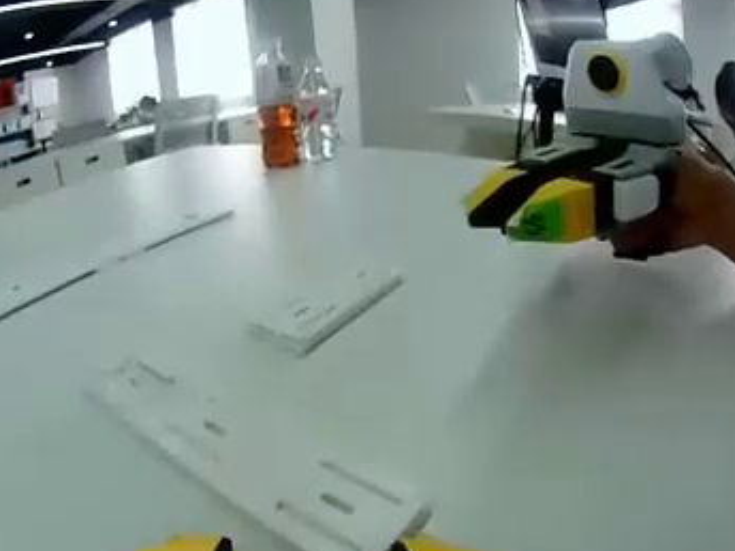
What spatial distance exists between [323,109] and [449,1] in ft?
14.244

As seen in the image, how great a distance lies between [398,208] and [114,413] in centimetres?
34.2

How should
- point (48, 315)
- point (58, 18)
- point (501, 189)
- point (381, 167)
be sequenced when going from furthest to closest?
point (58, 18), point (381, 167), point (48, 315), point (501, 189)

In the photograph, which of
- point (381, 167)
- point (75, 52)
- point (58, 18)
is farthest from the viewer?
point (75, 52)

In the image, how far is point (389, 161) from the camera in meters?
0.719

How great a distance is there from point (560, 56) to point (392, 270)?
26.37 inches

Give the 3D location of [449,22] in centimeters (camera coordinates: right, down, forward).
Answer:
(92.3, -263.3, 413.5)

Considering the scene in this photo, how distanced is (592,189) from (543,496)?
14.0 cm

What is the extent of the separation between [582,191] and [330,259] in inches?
7.43

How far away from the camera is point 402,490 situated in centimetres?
13.9

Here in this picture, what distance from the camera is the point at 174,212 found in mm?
487

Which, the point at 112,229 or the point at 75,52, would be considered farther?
the point at 75,52

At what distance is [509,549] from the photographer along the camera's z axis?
11.5cm

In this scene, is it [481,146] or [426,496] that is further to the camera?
[481,146]

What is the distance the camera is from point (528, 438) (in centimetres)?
15.9

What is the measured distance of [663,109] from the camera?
21.5 centimetres

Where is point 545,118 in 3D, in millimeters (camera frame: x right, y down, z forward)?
(379, -333, 861)

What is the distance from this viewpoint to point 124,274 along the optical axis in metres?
0.322

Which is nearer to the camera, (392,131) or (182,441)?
(182,441)

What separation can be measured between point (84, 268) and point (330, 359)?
0.860 feet

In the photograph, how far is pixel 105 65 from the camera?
227.56 inches

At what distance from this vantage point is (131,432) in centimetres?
16.1

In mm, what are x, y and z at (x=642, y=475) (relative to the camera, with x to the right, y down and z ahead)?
(107, 70, 136)
